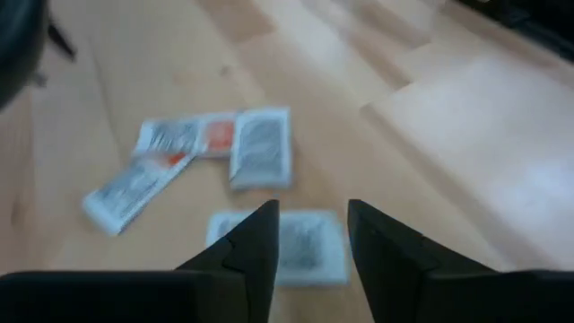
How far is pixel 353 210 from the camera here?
9.8 centimetres

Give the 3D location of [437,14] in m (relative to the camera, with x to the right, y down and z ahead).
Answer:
(0.115, -0.116, 0.224)

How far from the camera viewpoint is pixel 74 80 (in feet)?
0.65

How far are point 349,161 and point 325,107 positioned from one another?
40 millimetres

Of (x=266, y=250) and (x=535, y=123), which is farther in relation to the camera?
(x=535, y=123)

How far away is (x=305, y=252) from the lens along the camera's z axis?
0.414ft

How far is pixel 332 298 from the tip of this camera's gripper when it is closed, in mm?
36

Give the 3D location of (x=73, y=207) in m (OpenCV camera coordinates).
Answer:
(-0.108, 0.022, 0.145)

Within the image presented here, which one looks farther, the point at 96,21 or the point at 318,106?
the point at 96,21

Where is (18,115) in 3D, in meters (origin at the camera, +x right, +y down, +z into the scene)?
(-0.172, -0.031, 0.182)

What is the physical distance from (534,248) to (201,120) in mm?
175

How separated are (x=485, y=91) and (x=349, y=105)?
0.280ft

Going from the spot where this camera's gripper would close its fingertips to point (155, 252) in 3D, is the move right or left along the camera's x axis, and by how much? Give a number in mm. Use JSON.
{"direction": "left", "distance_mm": 70}

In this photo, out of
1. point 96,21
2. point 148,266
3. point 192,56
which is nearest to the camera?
point 148,266

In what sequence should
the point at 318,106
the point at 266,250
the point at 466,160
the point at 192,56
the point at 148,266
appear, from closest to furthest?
the point at 266,250 → the point at 148,266 → the point at 466,160 → the point at 318,106 → the point at 192,56

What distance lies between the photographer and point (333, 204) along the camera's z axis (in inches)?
5.50

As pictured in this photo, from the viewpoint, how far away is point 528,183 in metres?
0.14

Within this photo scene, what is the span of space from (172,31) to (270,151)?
0.476 feet

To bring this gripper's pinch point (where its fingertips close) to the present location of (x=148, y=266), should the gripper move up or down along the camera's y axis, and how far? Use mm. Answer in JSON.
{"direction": "down", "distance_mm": 26}

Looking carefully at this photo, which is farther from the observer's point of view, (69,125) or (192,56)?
(192,56)

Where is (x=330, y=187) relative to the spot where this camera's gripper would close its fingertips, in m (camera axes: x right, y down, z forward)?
(0.011, -0.007, 0.035)

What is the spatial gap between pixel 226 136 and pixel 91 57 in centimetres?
13.8

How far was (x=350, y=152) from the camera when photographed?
0.16 meters

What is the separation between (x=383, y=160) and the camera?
0.15 metres

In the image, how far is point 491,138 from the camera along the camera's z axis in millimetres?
157

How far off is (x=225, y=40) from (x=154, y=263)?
16.3 centimetres

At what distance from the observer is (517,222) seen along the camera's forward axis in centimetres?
13.1
